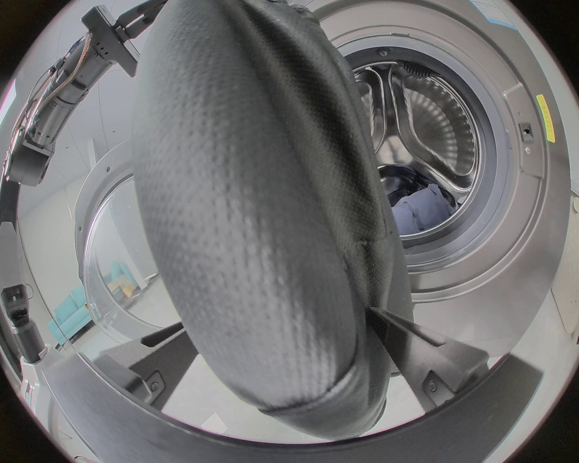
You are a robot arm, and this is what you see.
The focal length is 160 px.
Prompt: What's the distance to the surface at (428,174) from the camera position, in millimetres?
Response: 334 mm or so.

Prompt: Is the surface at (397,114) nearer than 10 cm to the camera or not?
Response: no

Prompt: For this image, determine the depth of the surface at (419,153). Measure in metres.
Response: Somewhere near 0.317 m.

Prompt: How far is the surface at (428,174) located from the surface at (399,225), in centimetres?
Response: Best guess: 20.8 cm.

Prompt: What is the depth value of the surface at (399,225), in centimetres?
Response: 30.1 cm from the camera.

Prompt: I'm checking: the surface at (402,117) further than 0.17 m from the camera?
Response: yes

